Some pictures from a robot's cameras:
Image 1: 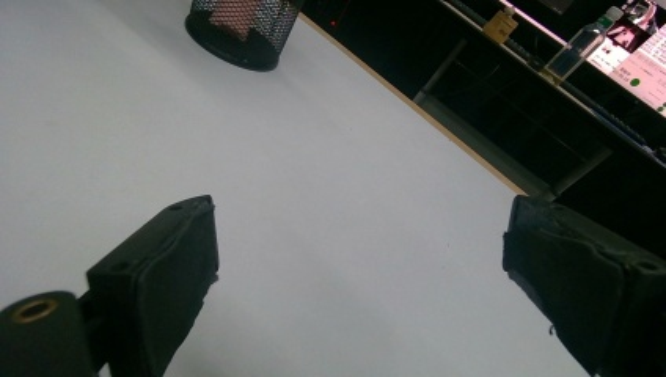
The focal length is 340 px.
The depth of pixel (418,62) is 1616 millimetres.
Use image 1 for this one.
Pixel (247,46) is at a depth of 276 millimetres.
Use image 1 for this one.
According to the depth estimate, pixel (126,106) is 185 millimetres from the camera.
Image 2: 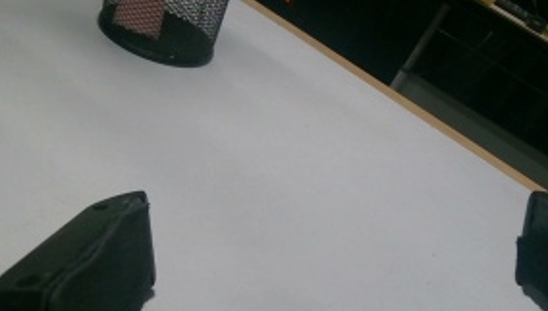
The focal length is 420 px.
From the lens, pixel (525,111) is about 1515 millimetres away.
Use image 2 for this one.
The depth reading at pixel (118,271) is 76 millimetres.
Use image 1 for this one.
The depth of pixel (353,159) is 270 millimetres.
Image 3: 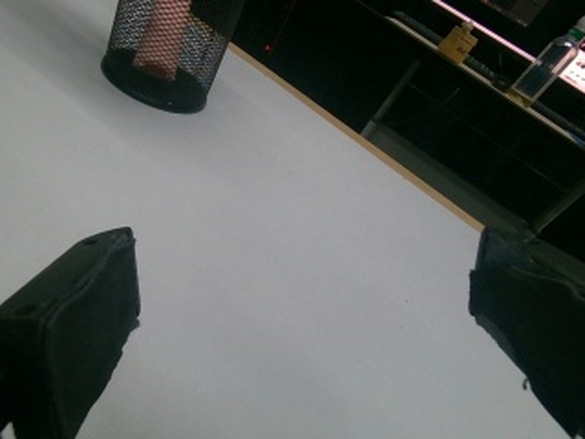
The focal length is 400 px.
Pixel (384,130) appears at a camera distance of 1698 millimetres.
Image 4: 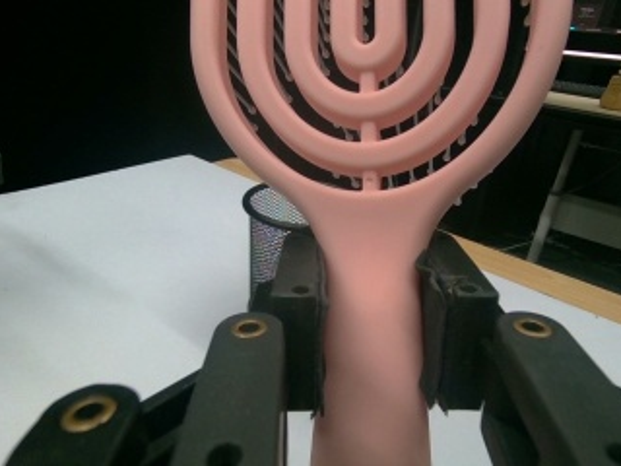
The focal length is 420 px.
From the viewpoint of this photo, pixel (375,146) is 85 millimetres away.
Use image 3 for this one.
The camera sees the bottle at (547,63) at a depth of 1131 millimetres.
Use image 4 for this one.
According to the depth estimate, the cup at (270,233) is 285 millimetres from the camera.
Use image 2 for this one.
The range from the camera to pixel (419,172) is 324 millimetres.
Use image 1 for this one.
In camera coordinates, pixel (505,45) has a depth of 1285 millimetres.
